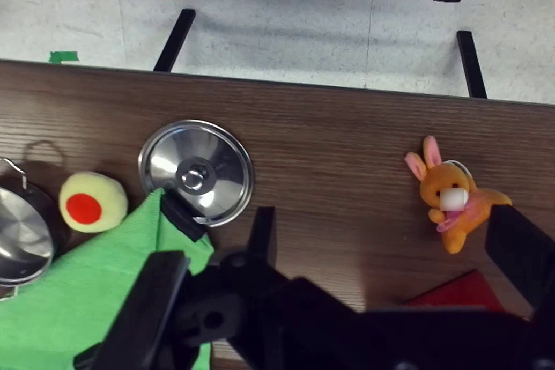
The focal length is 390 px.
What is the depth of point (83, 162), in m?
0.342
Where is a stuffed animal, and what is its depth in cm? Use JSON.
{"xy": [442, 177], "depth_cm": 31.4}
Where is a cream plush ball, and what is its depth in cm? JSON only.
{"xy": [92, 200], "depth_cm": 31.5}
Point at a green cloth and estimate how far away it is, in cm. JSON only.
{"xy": [39, 327], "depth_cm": 39.1}
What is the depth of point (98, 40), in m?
0.997
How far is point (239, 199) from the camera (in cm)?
34.6
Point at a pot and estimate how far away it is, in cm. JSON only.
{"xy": [18, 220], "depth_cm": 35.2}
